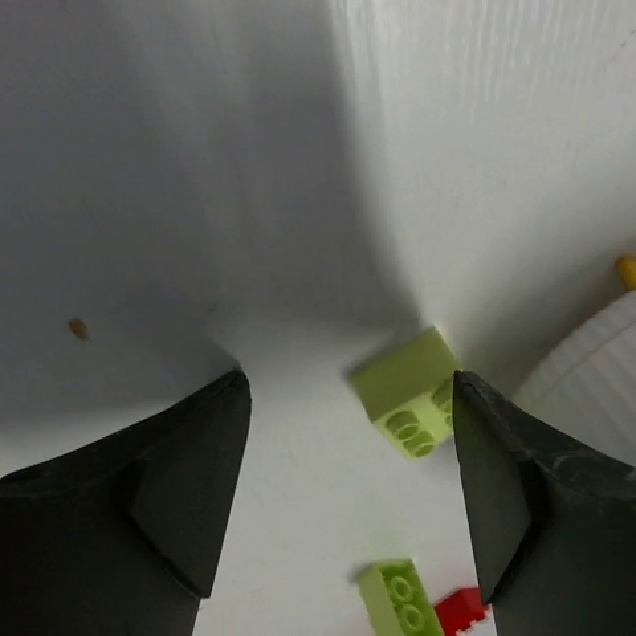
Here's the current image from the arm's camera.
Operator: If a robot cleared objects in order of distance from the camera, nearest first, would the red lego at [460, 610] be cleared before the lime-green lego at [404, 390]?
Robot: No
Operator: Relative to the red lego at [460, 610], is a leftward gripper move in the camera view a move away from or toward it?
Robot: Away from
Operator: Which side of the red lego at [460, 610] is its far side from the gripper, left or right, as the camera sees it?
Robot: Right
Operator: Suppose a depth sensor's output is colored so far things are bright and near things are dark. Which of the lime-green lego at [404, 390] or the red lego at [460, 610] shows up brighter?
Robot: The red lego
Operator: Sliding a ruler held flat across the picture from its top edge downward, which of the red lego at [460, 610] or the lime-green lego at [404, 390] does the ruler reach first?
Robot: The lime-green lego
